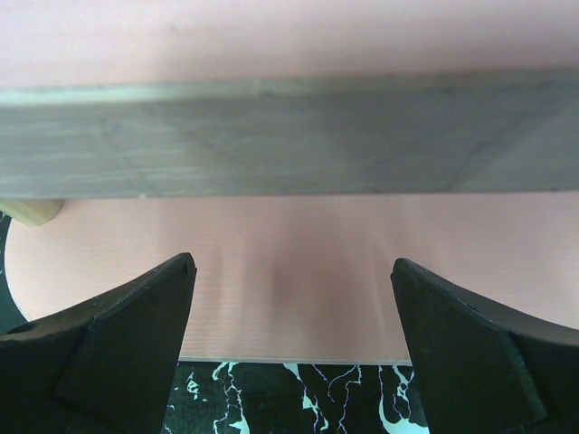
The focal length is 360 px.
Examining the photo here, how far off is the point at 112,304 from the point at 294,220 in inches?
5.26

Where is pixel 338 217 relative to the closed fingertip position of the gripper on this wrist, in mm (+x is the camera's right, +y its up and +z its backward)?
(29, 21, -66)

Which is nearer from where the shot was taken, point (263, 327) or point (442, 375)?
point (442, 375)

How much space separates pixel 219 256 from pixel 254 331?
0.049 meters

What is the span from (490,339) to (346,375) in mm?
134

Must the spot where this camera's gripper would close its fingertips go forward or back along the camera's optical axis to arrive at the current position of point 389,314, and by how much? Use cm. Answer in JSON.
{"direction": "forward", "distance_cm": 3.7}

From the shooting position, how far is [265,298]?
19.4cm

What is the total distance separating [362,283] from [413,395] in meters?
0.064

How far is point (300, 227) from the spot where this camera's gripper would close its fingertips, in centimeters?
6.6

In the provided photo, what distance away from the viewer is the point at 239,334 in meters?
0.186

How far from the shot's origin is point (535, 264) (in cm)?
19.5

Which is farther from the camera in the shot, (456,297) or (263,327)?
(263,327)

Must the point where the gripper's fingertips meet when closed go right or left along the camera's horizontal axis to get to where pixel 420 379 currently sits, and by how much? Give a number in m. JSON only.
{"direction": "right", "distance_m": 0.044}

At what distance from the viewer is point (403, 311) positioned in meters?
0.133

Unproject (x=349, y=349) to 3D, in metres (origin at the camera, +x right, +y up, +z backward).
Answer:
(0.029, -0.065, -0.180)

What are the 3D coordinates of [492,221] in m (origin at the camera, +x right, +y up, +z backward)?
(0.118, 0.000, -0.208)

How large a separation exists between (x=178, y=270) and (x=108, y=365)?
2.06 inches

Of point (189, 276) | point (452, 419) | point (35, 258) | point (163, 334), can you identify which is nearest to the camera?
point (452, 419)

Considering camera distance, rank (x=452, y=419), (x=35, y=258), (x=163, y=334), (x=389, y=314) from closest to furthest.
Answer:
(x=452, y=419) → (x=163, y=334) → (x=389, y=314) → (x=35, y=258)

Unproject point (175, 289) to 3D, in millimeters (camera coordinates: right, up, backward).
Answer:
(-43, -25, -130)

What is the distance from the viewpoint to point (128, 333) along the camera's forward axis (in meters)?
0.094

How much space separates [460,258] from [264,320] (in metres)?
0.115

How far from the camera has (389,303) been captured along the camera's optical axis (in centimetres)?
18.9

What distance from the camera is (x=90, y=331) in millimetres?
77

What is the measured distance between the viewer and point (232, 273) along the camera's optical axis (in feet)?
0.663

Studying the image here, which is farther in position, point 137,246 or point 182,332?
point 137,246

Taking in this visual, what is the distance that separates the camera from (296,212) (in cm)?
21.8
